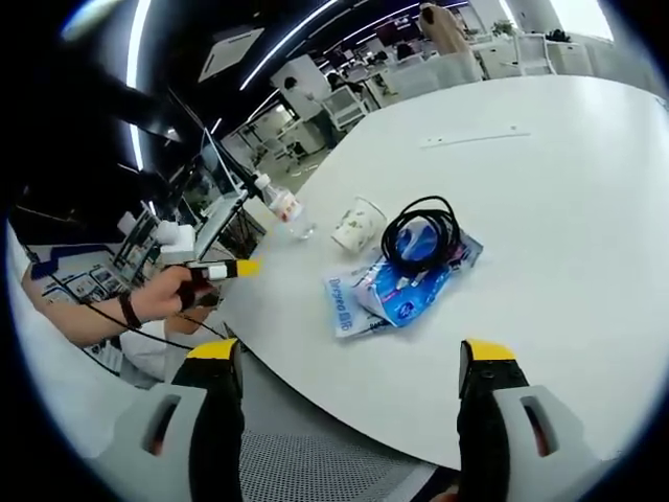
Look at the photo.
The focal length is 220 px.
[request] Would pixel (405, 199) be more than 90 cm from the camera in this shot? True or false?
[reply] false
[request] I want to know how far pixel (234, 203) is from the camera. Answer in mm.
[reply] The camera is 600 mm from pixel (234, 203).
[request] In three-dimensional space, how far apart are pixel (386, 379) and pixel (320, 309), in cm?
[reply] About 16.2 cm, straight-line.
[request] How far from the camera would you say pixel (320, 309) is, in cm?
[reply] 34.1 cm or so.
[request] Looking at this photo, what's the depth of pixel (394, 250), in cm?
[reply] 28.9 cm.
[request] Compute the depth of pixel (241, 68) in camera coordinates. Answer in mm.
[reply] It's roughly 3084 mm from the lens.
